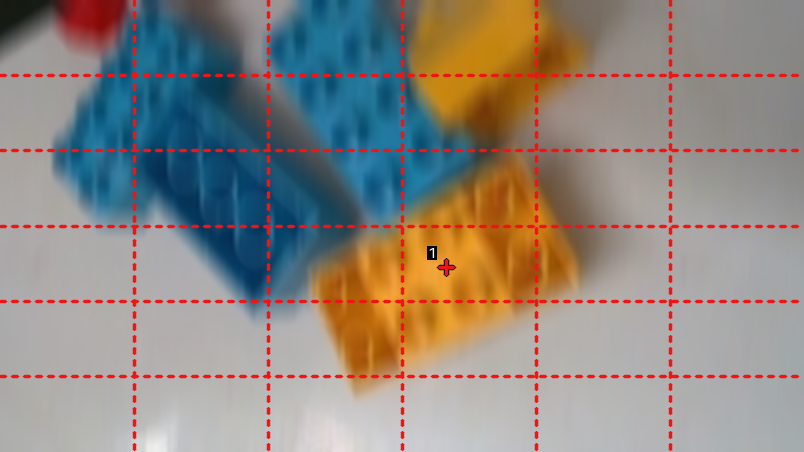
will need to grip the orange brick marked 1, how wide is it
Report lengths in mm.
Approx. 31 mm
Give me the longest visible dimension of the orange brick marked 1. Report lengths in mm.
Approx. 60 mm
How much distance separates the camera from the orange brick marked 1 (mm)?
Approx. 206 mm
